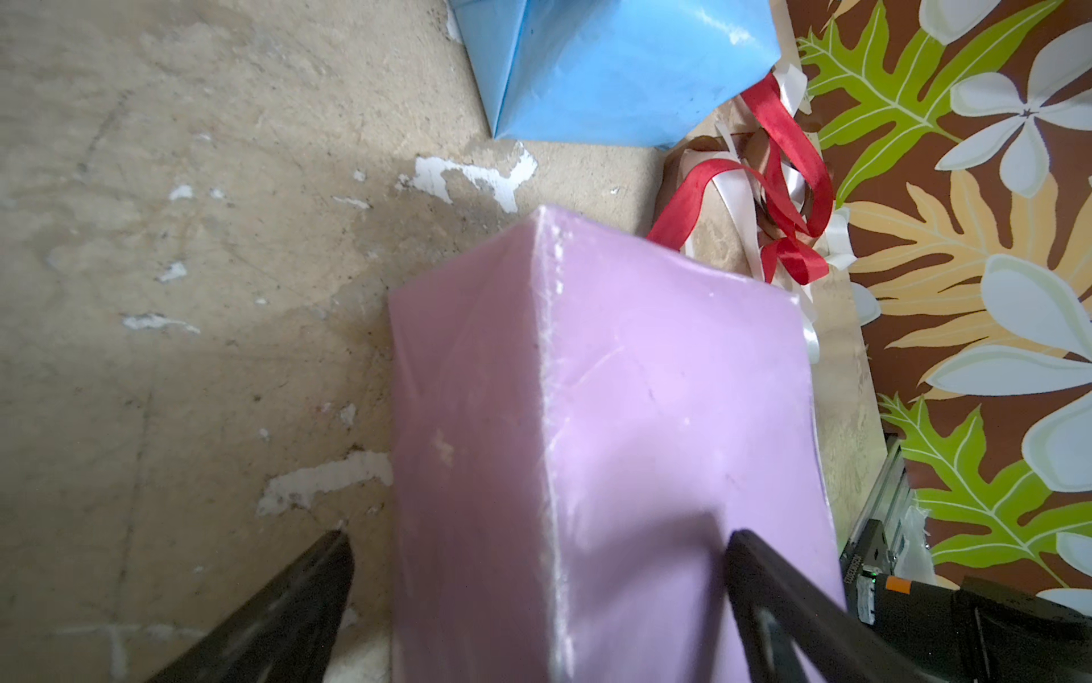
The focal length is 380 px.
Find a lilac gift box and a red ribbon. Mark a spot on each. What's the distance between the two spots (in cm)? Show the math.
Lilac gift box: pixel (604, 425), depth ≈ 7.3 cm
Red ribbon: pixel (768, 101), depth ≈ 27.5 cm
Difference across the image ≈ 23.1 cm
Depth difference = 27.5 − 7.3 = 20.2 cm
Distance = √(difference across the image² + depth difference²) = √(23.1² + 20.2²) = 30.7 cm
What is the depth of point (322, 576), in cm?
8.3
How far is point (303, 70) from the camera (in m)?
0.12
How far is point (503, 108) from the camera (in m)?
0.15
